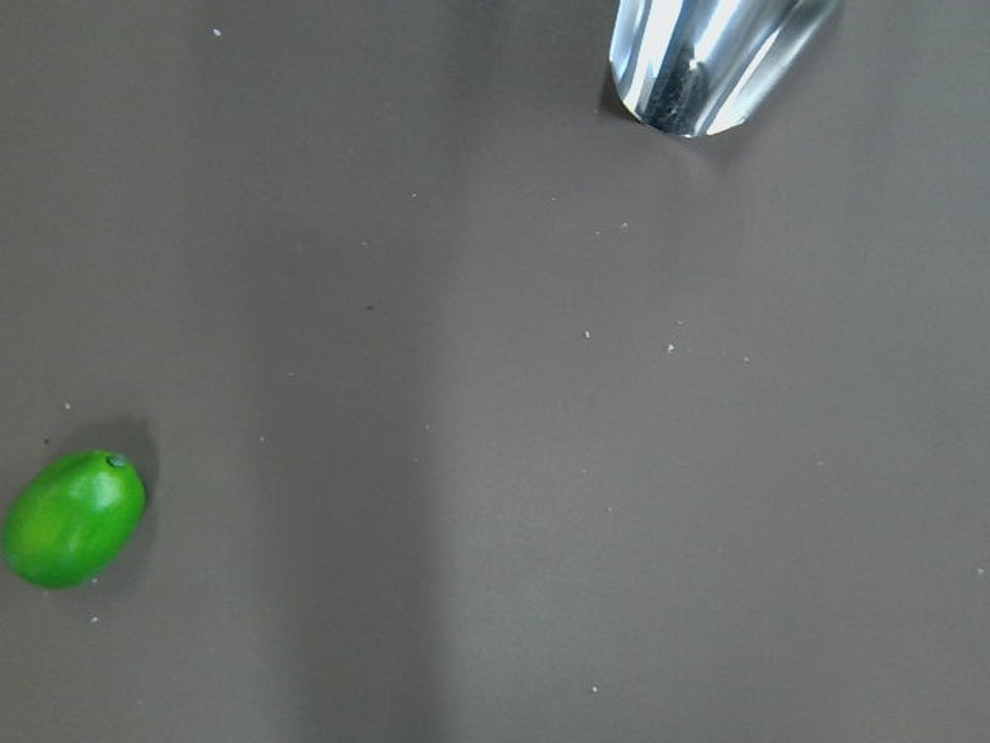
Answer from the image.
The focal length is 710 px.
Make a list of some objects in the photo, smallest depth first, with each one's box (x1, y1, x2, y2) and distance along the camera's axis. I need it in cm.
- green lime: [2, 450, 145, 588]; 32.0 cm
- shiny silver metal cup: [609, 0, 842, 138]; 32.0 cm

